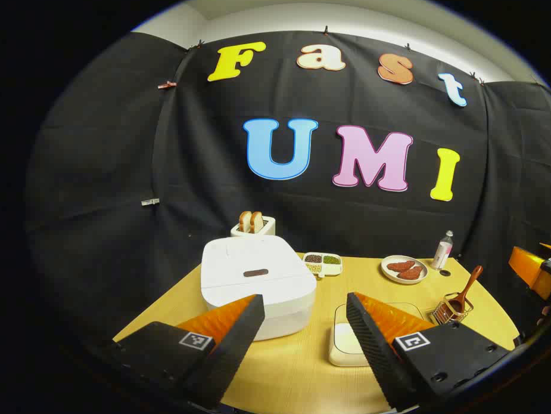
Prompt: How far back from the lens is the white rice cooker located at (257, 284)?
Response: approximately 0.332 meters

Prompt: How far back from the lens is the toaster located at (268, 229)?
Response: approximately 0.733 meters

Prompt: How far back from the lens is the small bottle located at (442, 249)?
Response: approximately 0.521 meters

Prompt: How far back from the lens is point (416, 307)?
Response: approximately 0.382 meters

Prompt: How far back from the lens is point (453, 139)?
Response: approximately 0.542 meters

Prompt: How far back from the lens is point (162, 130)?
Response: approximately 0.834 meters

